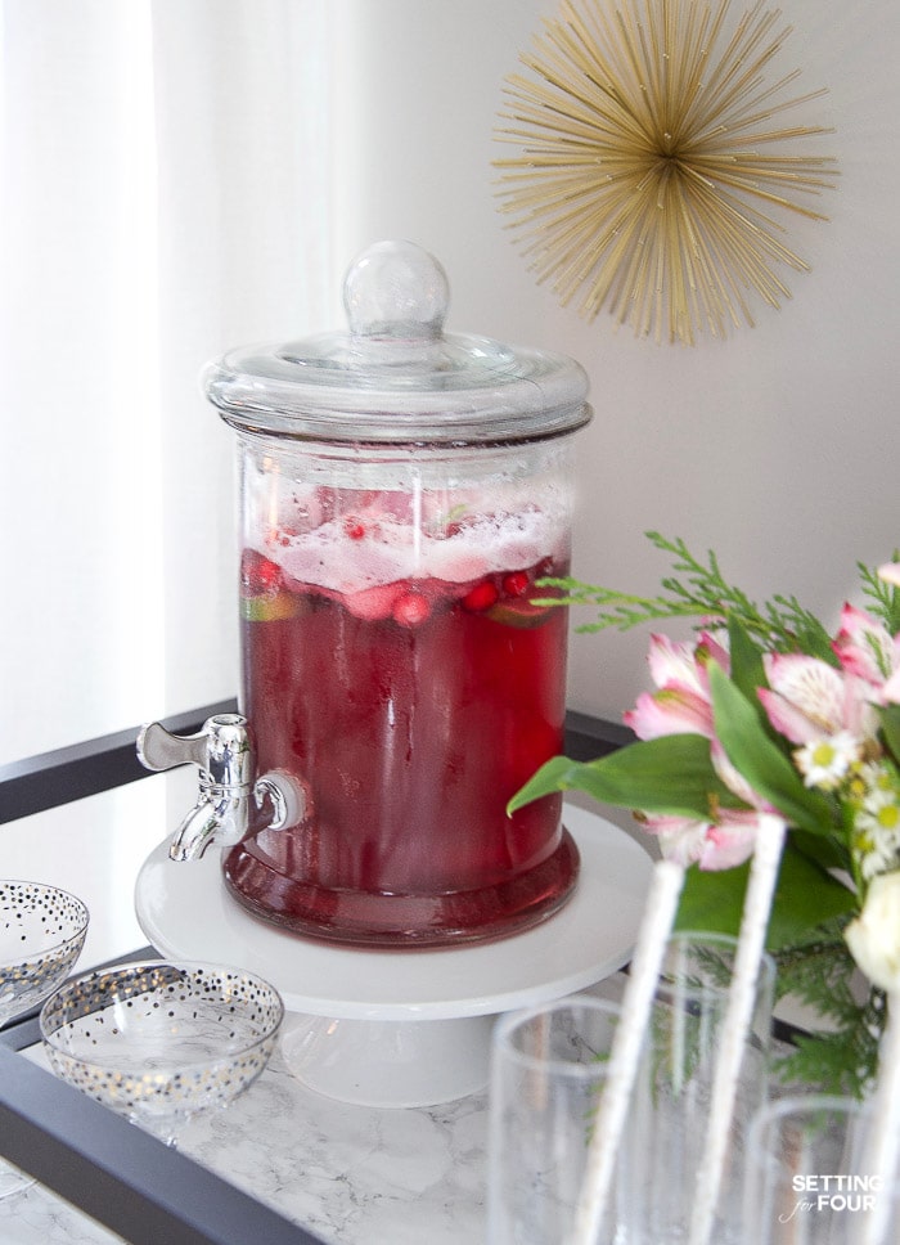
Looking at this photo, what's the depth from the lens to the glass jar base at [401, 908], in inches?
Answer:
45.0 in
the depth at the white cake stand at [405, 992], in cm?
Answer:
110.0 cm
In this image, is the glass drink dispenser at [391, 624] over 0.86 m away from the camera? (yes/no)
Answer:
yes
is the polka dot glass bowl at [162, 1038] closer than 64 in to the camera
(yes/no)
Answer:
yes
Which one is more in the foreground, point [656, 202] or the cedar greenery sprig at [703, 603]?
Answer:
the cedar greenery sprig at [703, 603]
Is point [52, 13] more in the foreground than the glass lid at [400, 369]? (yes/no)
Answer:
no
